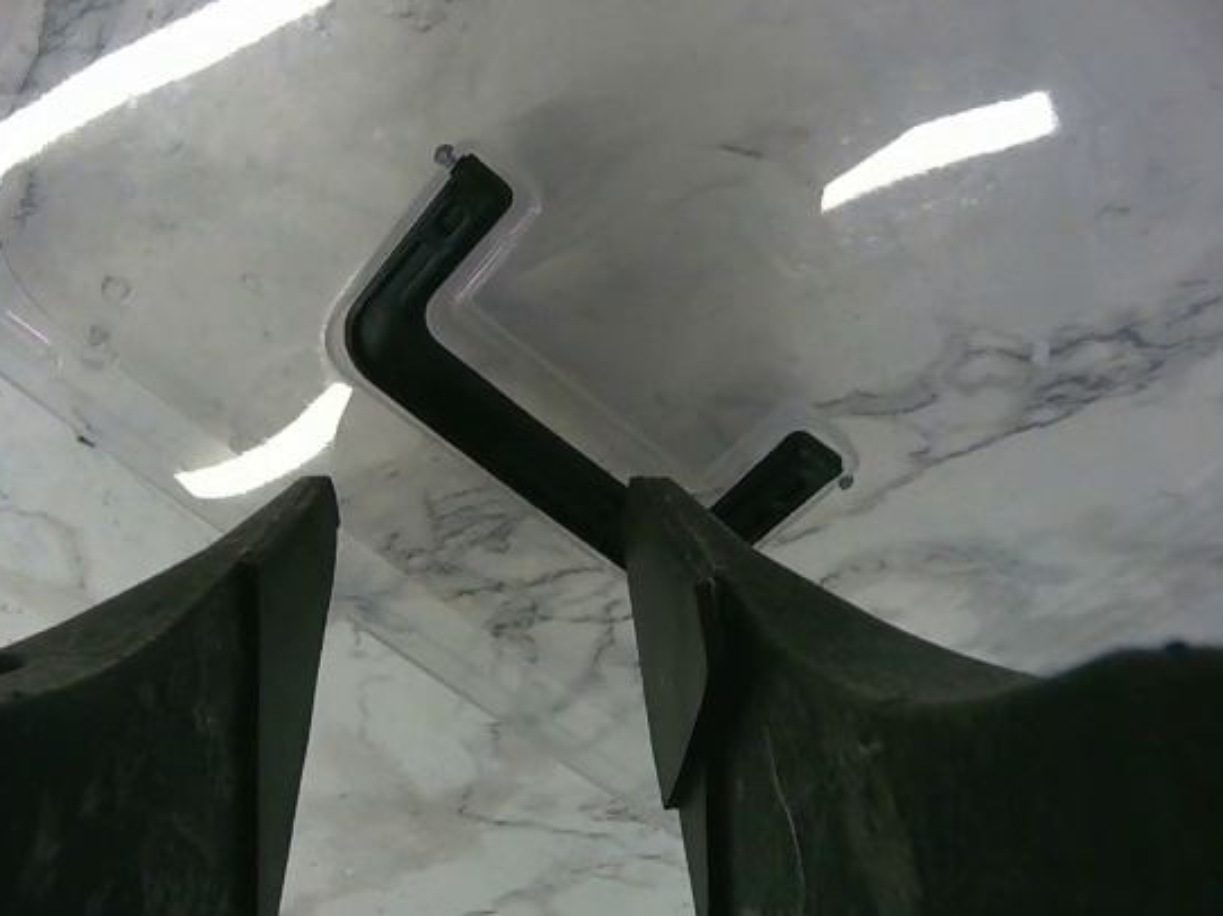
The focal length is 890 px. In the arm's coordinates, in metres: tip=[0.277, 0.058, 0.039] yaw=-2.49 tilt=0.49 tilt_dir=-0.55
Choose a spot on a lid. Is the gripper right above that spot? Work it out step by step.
Lid: at (479, 181)
Where the gripper would land: (491, 465)
Offset right in the picture ≈ -0.003 m
Offset up in the picture ≈ 0.047 m
Picture right, in the arm's axes = (cos(yaw), sin(yaw)) = (cos(-2.49), sin(-2.49)) = (-0.795, -0.606)
Picture up, in the arm's axes = (-sin(yaw), cos(yaw)) = (0.606, -0.795)
Move = offset right × picture right + offset up × picture up = -0.003 × (-0.795, -0.606) + 0.047 × (0.606, -0.795) = (0.031, -0.036) m
Goal = tip + move = (0.277, 0.058) + (0.031, -0.036) = (0.308, 0.022) m
Distance to move = √(0.031² + (-0.036)²) = 0.048 m
Lined up (within 0.02 m)? 0.048 ≥ 0.02, so no
